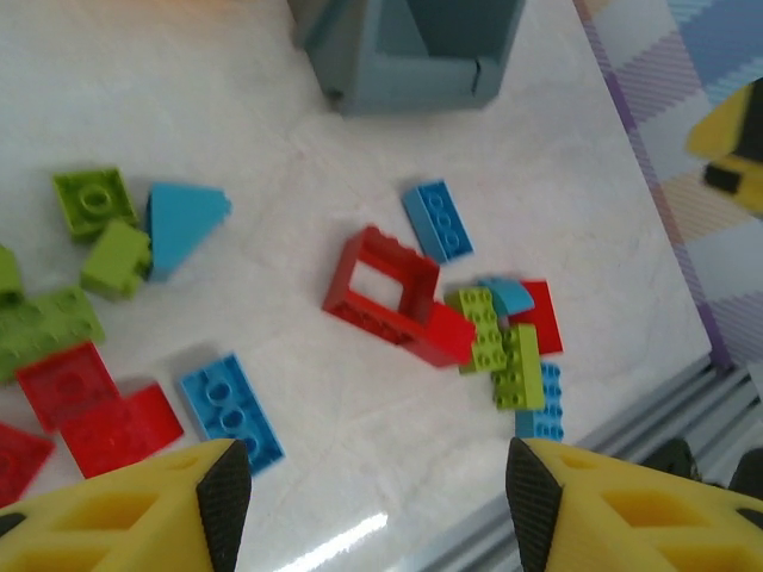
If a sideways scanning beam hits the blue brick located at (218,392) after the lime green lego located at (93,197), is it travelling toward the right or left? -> Right
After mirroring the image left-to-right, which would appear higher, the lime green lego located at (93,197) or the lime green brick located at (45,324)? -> The lime green lego
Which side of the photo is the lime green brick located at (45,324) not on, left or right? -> Right
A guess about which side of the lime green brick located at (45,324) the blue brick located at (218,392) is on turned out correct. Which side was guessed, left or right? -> Right
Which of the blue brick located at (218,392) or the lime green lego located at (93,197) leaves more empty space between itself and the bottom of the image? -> The lime green lego
